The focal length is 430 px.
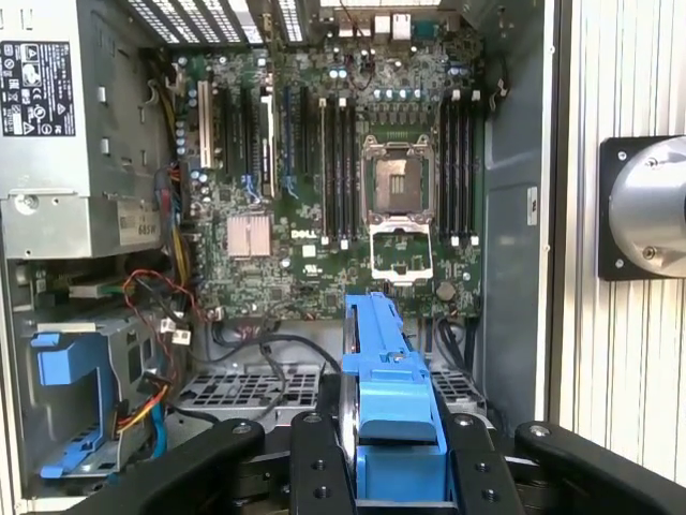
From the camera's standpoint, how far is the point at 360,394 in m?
0.104

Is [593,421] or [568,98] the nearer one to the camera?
[568,98]

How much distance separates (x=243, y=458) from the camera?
0.333 ft

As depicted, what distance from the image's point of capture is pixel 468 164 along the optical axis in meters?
0.448

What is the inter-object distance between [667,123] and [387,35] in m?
0.334

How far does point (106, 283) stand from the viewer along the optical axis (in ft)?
1.263

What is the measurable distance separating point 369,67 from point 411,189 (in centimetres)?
13.1

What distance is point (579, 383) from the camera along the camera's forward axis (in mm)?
502

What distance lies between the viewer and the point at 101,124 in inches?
12.56

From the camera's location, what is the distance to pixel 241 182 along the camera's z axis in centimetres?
44.5

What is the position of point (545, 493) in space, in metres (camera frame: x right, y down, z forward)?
(0.050, 0.057, 0.105)

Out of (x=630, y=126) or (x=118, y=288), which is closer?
(x=118, y=288)

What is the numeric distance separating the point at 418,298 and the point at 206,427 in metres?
0.248

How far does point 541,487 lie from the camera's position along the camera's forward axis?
105 millimetres

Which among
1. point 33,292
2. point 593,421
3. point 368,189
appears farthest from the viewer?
point 593,421

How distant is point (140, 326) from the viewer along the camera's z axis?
37.5 centimetres

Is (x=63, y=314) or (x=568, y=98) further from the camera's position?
(x=63, y=314)

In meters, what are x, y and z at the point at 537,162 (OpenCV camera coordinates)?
(0.154, -0.080, 0.333)

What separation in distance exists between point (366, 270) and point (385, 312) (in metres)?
0.281

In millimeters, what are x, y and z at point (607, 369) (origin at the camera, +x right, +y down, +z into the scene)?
(316, 126, 501)

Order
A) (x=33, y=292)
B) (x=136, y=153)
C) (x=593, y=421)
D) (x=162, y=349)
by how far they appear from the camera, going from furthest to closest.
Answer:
(x=593, y=421)
(x=162, y=349)
(x=136, y=153)
(x=33, y=292)

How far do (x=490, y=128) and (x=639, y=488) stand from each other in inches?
16.31

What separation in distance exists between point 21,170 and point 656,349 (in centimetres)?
65.8
